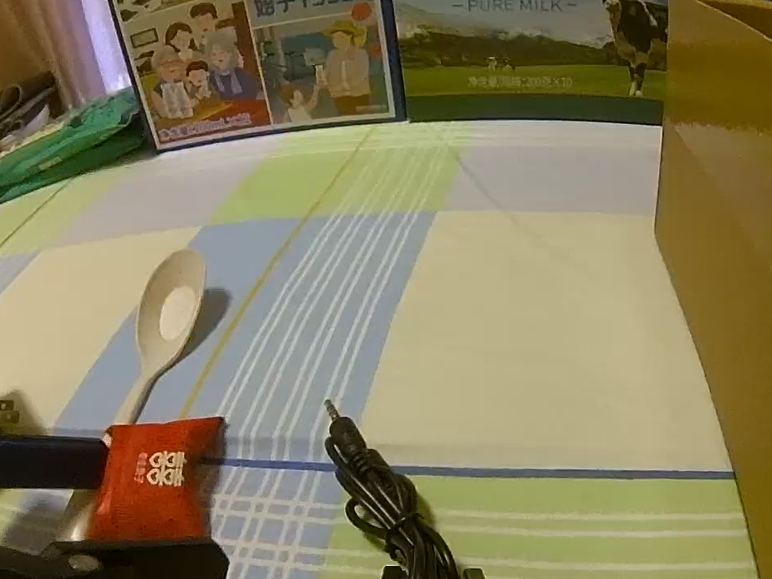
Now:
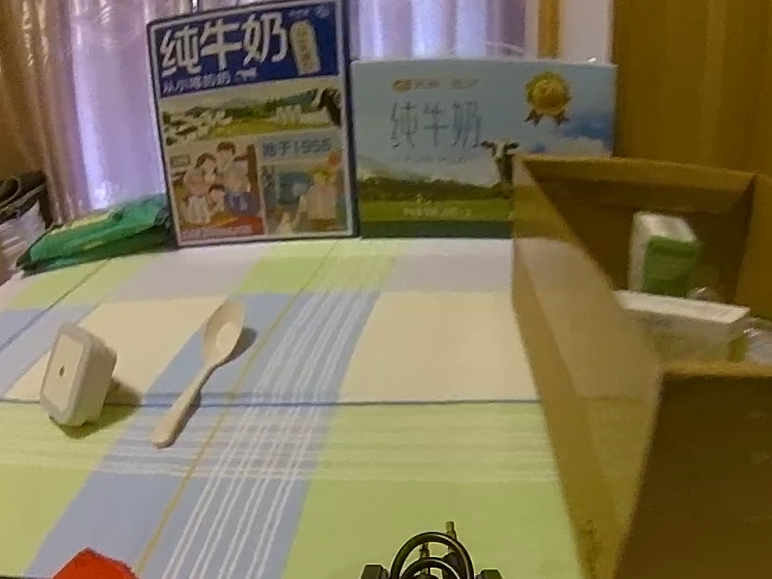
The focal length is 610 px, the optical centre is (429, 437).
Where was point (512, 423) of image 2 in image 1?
[690, 533]
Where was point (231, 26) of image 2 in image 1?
out of view
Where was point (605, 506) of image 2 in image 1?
out of view
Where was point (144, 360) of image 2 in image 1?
[65, 356]
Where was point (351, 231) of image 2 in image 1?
[394, 112]
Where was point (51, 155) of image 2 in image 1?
[58, 53]
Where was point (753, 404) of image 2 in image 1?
out of view
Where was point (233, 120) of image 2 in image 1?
out of view
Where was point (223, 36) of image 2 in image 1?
out of view
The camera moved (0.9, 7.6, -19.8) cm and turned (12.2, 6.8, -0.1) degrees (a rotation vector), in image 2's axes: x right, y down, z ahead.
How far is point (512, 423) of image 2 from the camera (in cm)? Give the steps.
In image 1: (690, 533)
Lens distortion: too large to triangulate
Depth ~ 37.2 cm
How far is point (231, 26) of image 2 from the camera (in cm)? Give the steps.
In image 1: out of view, so can't triangulate
Depth ~ 50.5 cm
